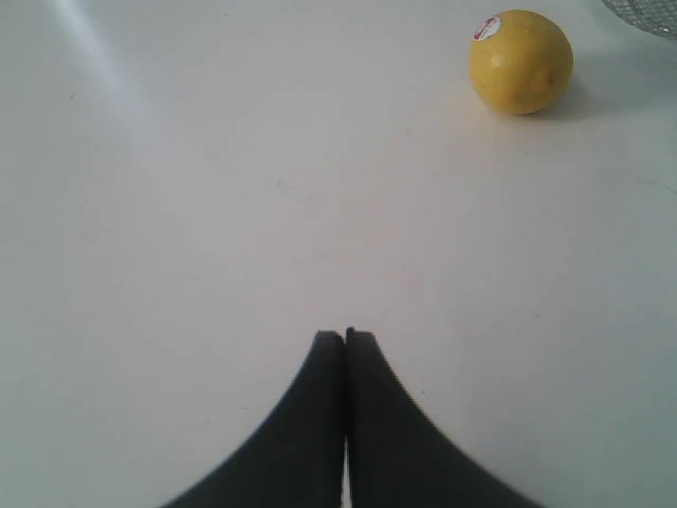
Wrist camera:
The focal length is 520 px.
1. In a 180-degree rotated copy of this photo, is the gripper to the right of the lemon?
yes
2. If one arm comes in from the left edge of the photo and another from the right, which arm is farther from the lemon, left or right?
left
